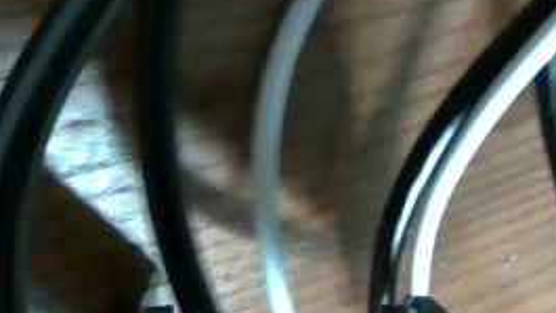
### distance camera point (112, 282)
roughly 91mm

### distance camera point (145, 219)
roughly 88mm

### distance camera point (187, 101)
roughly 80mm

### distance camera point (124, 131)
roughly 78mm

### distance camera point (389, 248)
roughly 107mm

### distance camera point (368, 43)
roughly 89mm

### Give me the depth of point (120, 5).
roughly 64mm

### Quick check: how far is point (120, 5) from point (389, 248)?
roughly 61mm

